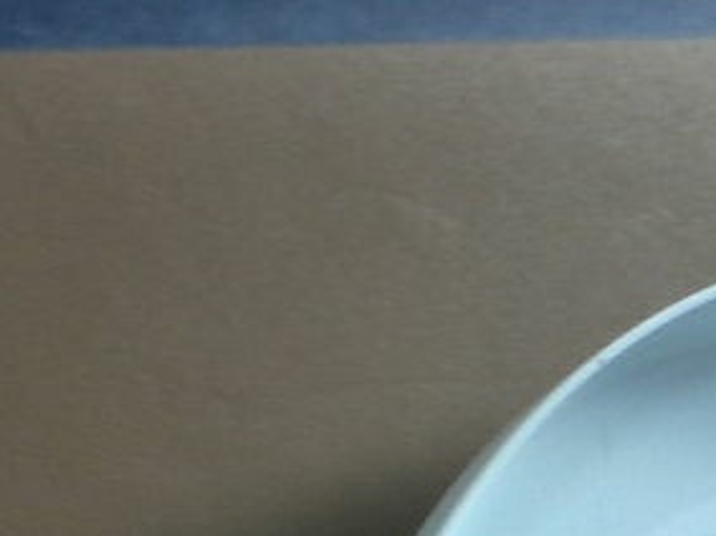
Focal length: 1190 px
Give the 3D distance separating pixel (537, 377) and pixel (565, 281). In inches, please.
0.6
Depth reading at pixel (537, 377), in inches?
7.5
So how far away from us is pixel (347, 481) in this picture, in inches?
7.0
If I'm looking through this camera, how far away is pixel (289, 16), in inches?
6.9
